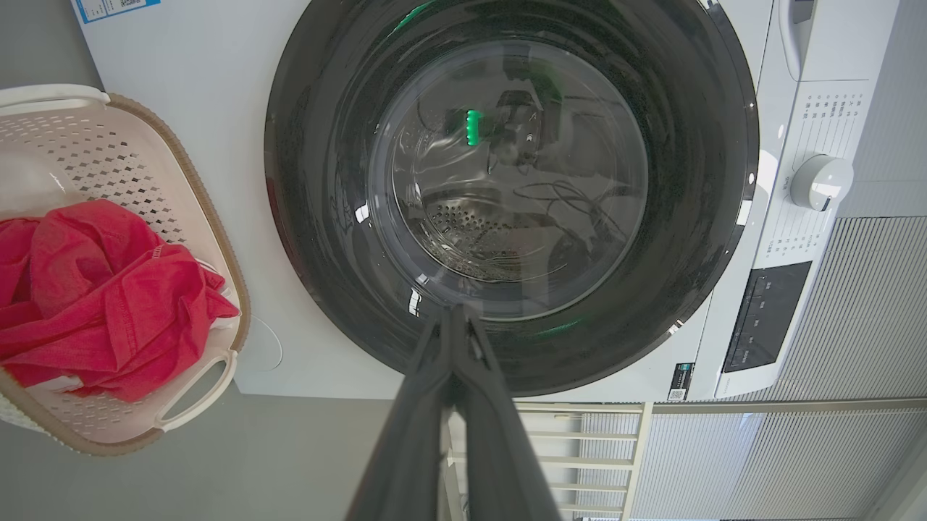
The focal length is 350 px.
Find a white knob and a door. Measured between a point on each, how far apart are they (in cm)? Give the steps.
White knob: at (820, 181), depth ≈ 31.2 cm
Door: at (319, 239), depth ≈ 36.8 cm
Offset in the image plane ≈ 48.2 cm
Depth offset = 36.8 - 31.2 = 5.6 cm
Distance = √(offset in the image plane² + depth offset²) = √(48.2² + 5.6²) = 48.5 cm
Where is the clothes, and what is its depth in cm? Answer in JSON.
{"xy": [93, 290], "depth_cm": 27.6}
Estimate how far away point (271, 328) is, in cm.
47.1
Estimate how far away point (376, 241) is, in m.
0.40
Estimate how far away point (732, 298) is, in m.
0.38
